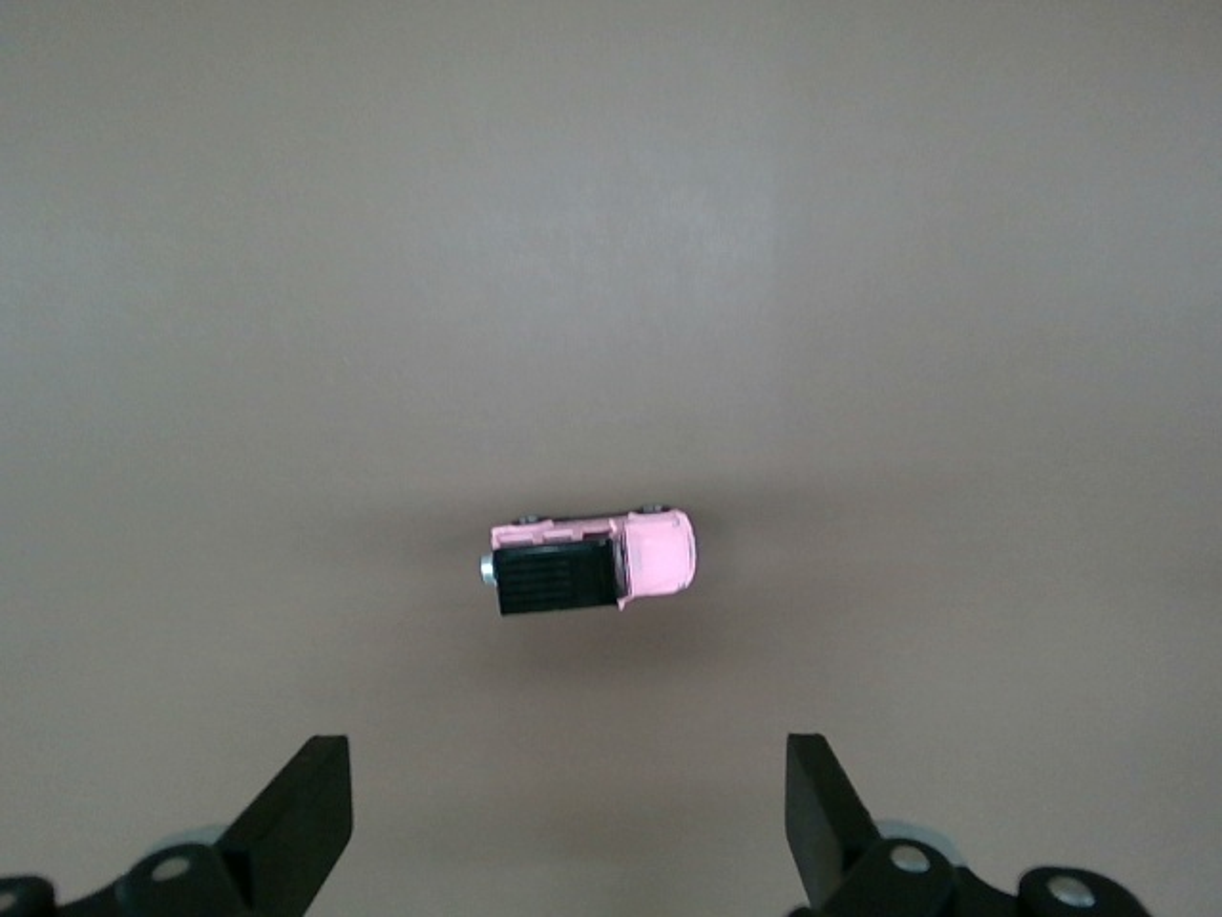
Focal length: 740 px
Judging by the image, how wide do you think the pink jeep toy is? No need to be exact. 2 in
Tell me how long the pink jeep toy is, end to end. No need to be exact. 5 in
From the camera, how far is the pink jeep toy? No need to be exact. 17 in
